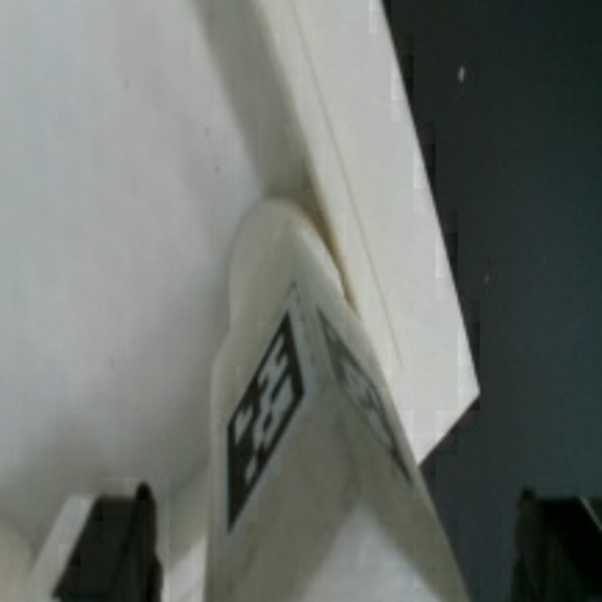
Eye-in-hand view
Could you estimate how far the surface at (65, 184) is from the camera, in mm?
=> Maybe 129 mm.
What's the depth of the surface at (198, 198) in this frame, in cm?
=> 13.6 cm.
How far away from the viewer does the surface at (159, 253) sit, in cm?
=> It's about 13.7 cm away.
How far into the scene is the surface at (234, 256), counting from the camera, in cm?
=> Its depth is about 13.8 cm.
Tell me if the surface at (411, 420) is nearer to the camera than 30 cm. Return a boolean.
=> True
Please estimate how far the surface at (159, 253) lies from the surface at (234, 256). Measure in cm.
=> Around 2.3 cm, point to point.
